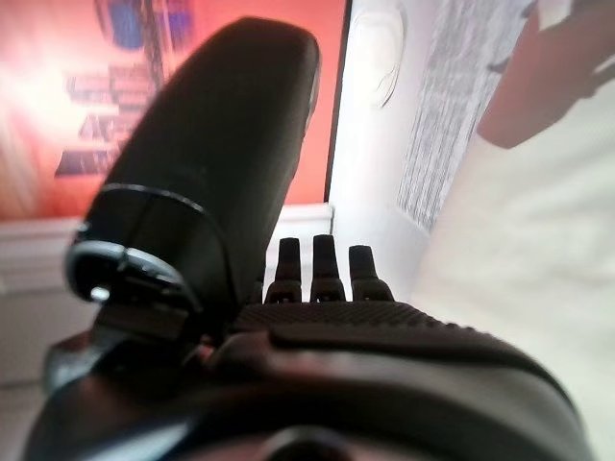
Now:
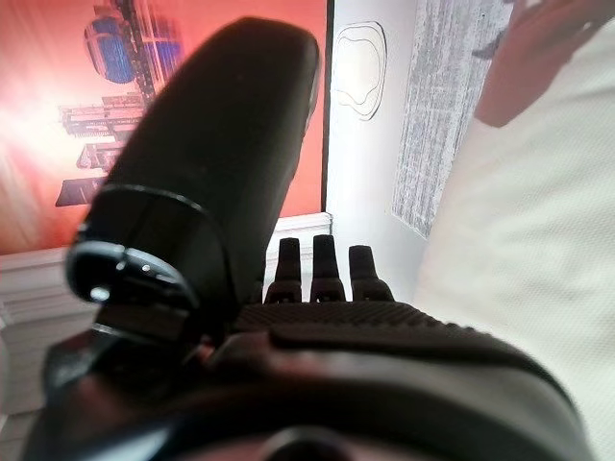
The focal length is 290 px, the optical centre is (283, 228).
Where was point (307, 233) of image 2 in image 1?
[308, 227]
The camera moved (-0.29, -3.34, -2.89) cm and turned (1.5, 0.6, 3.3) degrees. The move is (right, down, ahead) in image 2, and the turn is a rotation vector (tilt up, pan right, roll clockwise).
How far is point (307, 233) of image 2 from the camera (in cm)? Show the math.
Match in image 1: (308, 227)
Lens distortion: small
With the camera's turn undone = (308, 227) rotated by (-1.5, -0.6, -3.3) degrees = (305, 233)
Shift in x = 305 - 307 = -2 px, too small to triangulate
Estimated depth: about 299.1 cm
